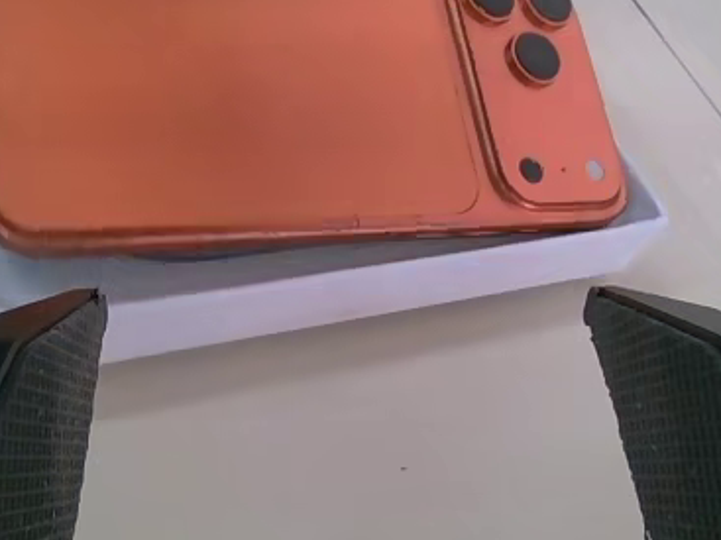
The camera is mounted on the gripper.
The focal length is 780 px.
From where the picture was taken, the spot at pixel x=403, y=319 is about 22 centimeters away.
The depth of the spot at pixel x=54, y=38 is 15 centimeters.
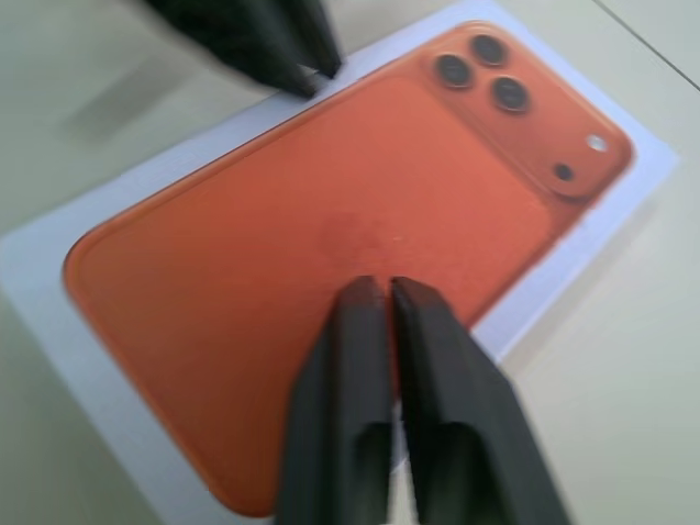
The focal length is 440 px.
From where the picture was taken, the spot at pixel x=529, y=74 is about 15 centimeters away.
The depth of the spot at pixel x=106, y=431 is 8 centimeters.
